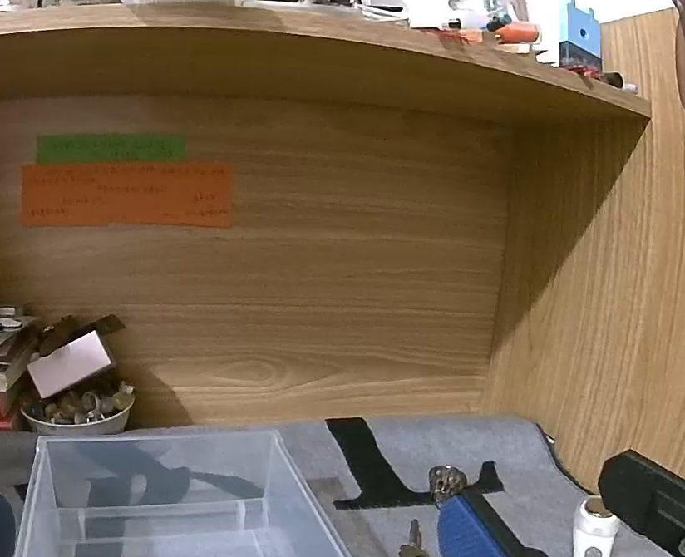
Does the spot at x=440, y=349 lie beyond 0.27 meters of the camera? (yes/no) Yes.
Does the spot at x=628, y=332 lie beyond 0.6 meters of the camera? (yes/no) No.
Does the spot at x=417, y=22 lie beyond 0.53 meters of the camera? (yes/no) No.
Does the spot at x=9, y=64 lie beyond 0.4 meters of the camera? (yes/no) No.
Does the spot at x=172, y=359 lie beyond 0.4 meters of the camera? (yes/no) Yes.
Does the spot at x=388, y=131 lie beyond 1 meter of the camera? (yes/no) No.
